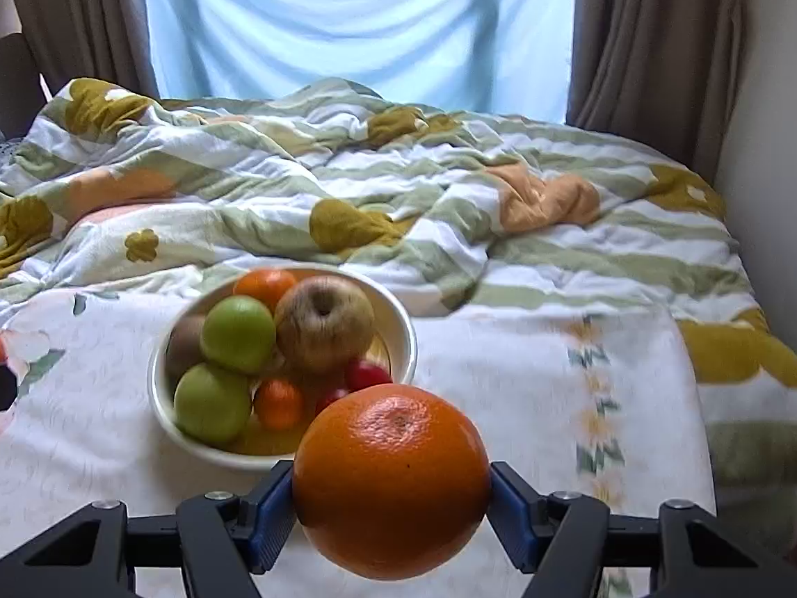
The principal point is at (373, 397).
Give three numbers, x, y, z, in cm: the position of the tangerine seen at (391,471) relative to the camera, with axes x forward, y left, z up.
(11.0, -0.1, -2.7)
